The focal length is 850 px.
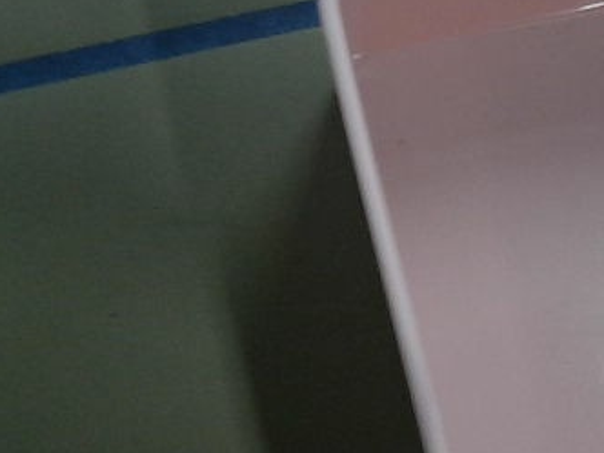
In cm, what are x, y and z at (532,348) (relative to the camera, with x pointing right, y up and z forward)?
(8.3, -4.4, 30.6)

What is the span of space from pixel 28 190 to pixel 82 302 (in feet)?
0.144

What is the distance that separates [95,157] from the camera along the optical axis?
304 millimetres

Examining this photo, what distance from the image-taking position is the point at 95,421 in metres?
0.307

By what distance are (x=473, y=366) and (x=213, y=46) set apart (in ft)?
0.487

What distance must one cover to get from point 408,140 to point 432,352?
7.6cm

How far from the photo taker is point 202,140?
0.998 ft

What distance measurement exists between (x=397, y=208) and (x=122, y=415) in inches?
4.73

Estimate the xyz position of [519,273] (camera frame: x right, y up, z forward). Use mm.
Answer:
(79, -17, 305)

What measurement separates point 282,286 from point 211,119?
6.5cm

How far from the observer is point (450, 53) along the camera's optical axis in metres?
0.303

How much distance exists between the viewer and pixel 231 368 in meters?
0.306

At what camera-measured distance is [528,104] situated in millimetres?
303

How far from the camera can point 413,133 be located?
0.994 ft

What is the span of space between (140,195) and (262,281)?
0.172ft

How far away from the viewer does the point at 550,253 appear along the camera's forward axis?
305 mm

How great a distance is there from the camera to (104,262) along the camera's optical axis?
30.5cm

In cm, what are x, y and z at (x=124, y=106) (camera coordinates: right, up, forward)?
(-6.3, 4.3, 30.4)
